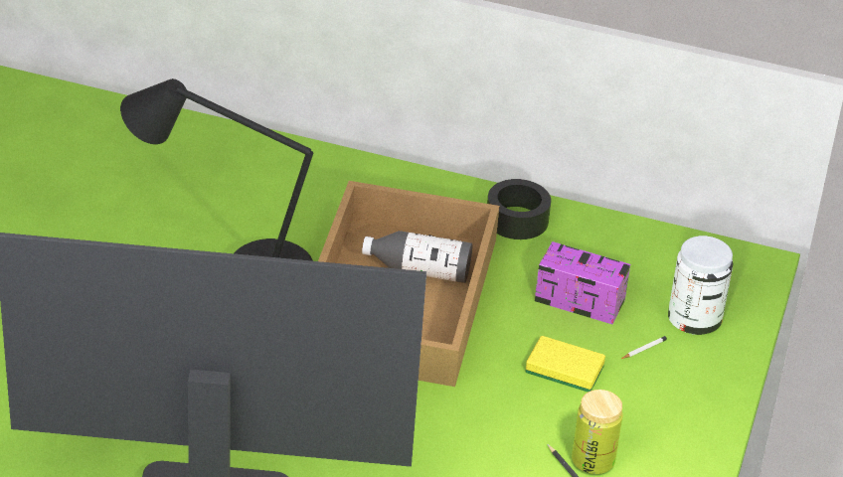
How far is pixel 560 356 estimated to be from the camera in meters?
3.373

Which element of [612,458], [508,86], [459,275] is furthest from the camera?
[508,86]

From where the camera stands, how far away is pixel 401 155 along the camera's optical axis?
392.6 centimetres

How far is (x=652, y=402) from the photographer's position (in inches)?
131.37

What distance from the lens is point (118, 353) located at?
2915mm

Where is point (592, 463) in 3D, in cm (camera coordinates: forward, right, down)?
(318.5, 25.6, 33.6)

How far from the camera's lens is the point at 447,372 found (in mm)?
3323

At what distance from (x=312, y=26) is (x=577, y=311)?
2.447 ft

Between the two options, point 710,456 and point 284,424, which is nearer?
point 284,424

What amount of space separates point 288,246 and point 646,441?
2.306 feet

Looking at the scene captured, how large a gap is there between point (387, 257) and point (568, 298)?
1.001ft

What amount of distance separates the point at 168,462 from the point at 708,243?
0.936 meters

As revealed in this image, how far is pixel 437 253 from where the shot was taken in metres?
3.495

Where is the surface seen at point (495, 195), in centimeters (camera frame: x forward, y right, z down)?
(365.3, 12.7, -7.4)

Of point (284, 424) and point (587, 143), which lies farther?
point (587, 143)

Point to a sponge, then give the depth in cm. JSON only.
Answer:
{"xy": [565, 364], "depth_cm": 335.9}

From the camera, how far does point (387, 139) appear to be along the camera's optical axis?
12.840 ft

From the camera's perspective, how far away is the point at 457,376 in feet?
10.996

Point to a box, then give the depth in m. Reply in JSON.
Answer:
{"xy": [582, 282], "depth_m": 3.451}
